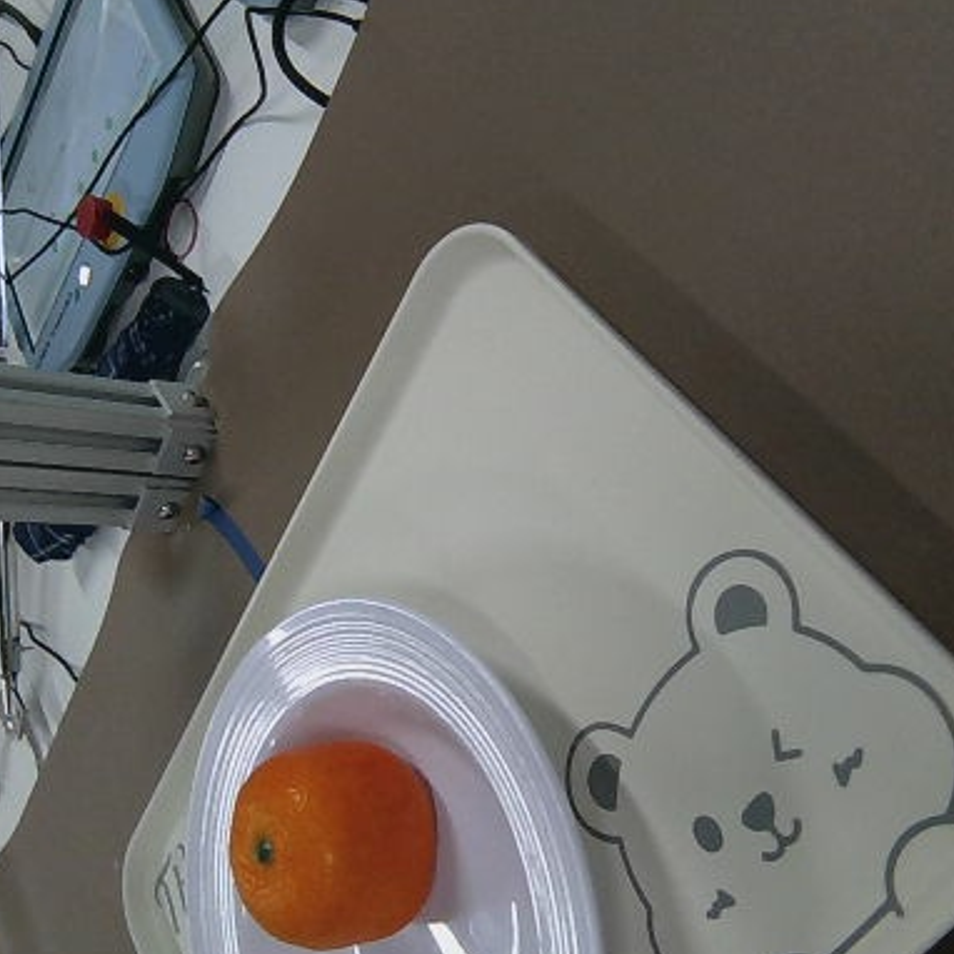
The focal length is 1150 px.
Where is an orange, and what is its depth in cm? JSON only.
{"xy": [333, 822], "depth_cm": 37.5}
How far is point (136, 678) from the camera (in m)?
0.584
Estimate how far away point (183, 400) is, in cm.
51.9
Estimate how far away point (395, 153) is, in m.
0.434
